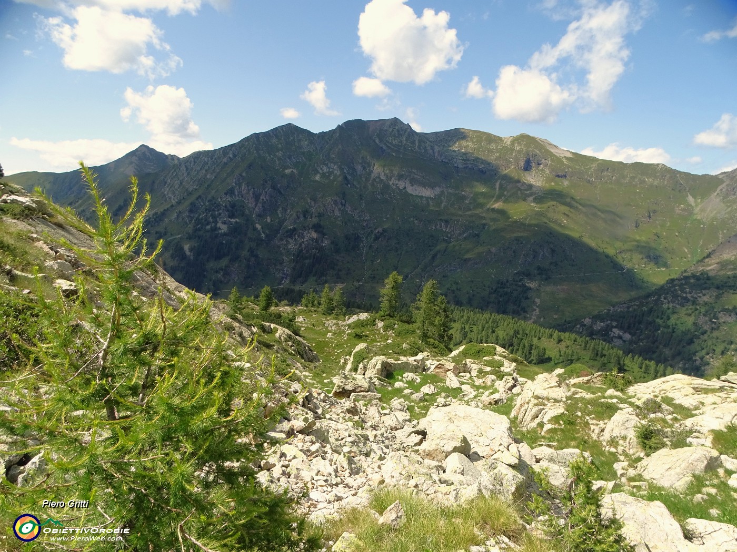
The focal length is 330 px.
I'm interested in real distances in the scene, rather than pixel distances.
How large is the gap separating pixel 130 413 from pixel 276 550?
10.9ft

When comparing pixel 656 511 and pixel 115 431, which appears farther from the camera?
pixel 656 511

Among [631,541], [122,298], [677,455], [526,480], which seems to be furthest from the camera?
[677,455]

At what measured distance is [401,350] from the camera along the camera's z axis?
50.3 meters

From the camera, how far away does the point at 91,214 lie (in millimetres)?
4039

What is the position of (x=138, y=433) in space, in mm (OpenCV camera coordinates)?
(-2924, 2006, 4203)

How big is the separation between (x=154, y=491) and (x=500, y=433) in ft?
52.7

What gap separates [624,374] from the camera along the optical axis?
98.1 feet

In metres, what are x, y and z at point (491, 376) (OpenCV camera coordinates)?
(13.36, 10.90, 35.91)

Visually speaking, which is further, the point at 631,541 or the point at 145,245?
the point at 631,541

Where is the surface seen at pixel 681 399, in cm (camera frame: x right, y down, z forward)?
(2199, 866, 2317)

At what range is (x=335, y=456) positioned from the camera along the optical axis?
1342 centimetres

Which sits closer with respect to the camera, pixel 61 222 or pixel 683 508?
pixel 683 508

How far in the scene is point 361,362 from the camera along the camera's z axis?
40406 millimetres

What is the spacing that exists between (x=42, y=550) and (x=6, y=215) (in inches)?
992

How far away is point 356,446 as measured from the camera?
15.4 m

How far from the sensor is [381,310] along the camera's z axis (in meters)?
74.4

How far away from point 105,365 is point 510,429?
1886 centimetres

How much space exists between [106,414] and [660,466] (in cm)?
2097

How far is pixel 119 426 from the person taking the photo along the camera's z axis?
438 centimetres

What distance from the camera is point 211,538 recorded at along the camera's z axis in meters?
4.44

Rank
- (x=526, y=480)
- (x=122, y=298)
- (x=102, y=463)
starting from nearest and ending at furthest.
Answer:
(x=102, y=463) < (x=122, y=298) < (x=526, y=480)

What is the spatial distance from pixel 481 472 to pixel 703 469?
10793 mm
